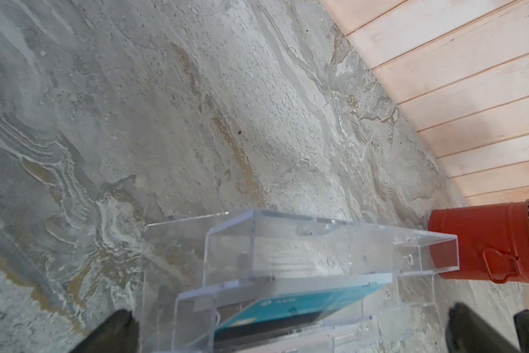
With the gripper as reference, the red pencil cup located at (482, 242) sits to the right.
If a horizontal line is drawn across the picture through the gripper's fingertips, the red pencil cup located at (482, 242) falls above it.
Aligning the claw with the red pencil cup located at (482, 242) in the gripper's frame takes 241 mm to the right and 188 mm down.
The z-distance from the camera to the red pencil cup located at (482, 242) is 387 mm.
